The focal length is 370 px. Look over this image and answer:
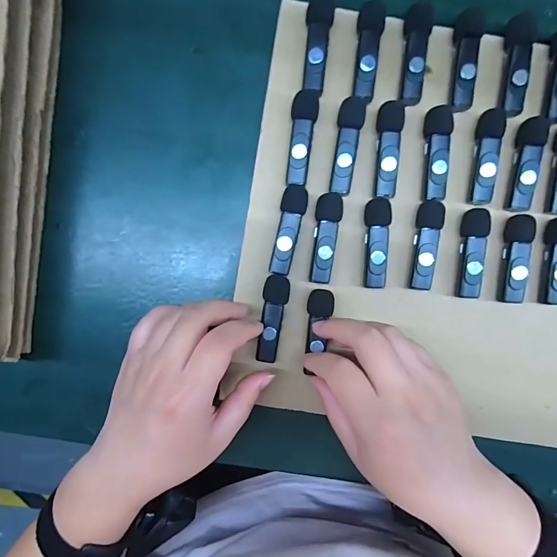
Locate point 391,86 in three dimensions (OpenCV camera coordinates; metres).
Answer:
(0.082, -0.140, 0.295)

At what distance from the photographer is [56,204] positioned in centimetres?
27.2

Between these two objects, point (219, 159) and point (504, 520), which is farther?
point (219, 159)

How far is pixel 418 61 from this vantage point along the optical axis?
0.28 meters

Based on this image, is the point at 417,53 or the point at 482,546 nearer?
the point at 482,546

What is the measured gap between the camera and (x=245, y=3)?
0.946ft

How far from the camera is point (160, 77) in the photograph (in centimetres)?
28.6

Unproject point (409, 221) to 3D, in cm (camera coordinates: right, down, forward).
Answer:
(9.7, -4.1, 29.4)

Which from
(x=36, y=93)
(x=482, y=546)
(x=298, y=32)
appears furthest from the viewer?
(x=298, y=32)

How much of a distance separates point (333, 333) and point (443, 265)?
11.3 cm

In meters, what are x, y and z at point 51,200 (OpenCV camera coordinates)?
(-0.171, -0.057, 0.272)

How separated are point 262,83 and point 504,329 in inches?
10.37

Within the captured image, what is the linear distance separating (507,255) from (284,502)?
0.28m

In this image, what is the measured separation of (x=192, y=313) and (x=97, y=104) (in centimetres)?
17.5

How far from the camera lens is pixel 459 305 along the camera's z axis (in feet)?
0.97

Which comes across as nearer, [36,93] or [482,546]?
[482,546]

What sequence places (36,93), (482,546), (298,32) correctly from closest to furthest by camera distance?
1. (482,546)
2. (36,93)
3. (298,32)

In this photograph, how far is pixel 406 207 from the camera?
0.30m

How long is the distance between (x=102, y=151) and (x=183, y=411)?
0.20 metres

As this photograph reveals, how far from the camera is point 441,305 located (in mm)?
295

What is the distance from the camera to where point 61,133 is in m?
0.27

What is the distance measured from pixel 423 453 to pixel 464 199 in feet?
0.61

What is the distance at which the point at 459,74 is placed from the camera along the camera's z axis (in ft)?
0.94
